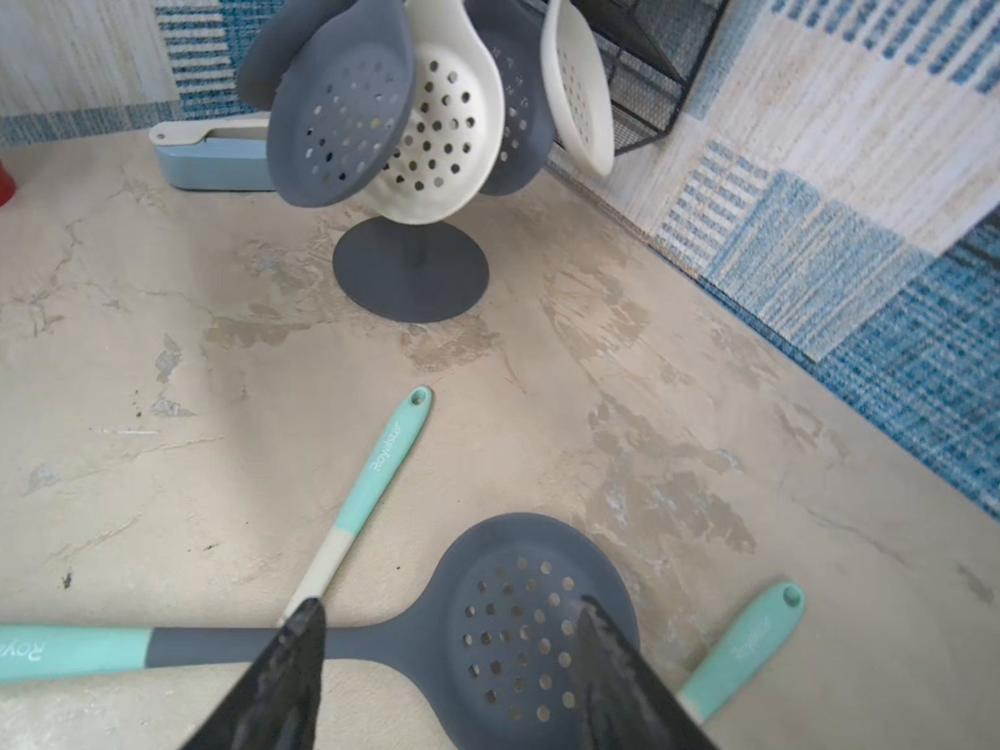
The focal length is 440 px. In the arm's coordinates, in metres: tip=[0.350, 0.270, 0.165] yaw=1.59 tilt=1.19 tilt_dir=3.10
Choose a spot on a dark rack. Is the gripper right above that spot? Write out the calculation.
Dark rack: pixel (409, 267)
Spot straight below the gripper: (403, 719)
Offset right in the picture ≈ -0.019 m
Offset up in the picture ≈ 0.304 m
Picture right, in the arm's axes = (cos(yaw), sin(yaw)) = (cos(1.59), sin(1.59)) = (-0.019, 1.000)
Picture up, in the arm's axes = (-sin(yaw), cos(yaw)) = (-1.000, -0.019)
Move = offset right × picture right + offset up × picture up = -0.019 × (-0.019, 1.000) + 0.304 × (-1.000, -0.019) = (-0.304, -0.025) m
Goal = tip + move = (0.350, 0.270) + (-0.304, -0.025) = (0.046, 0.245) m
Length of the move = √((-0.304)² + (-0.025)²) = 0.305 m
Lined up (within 0.02 m)? 0.305 ≥ 0.02, so no
